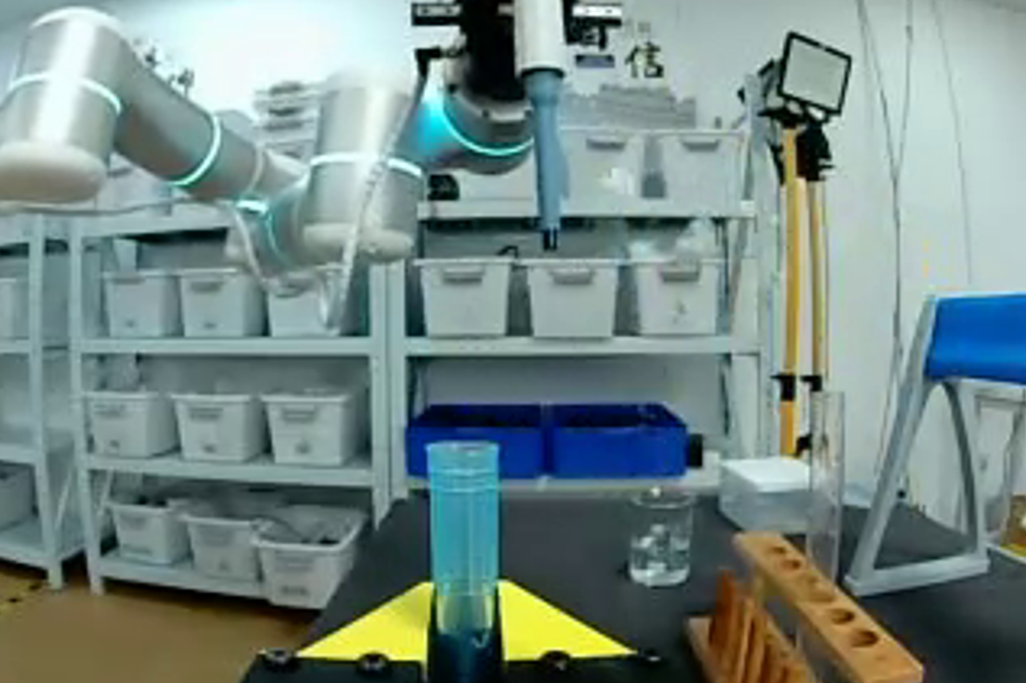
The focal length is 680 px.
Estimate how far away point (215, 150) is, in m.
0.75
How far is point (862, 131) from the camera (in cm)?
245.7
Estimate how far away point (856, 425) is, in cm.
247.4
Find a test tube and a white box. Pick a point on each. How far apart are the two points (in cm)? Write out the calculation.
Test tube: at (474, 548), depth ≈ 10.5 cm
White box: at (461, 289), depth ≈ 201.9 cm
Offset in the image plane ≈ 19.1 cm
Depth offset = 201.9 - 10.5 = 191.4 cm
Distance = √(offset in the image plane² + depth offset²) = √(19.1² + 191.4²) = 192.4 cm
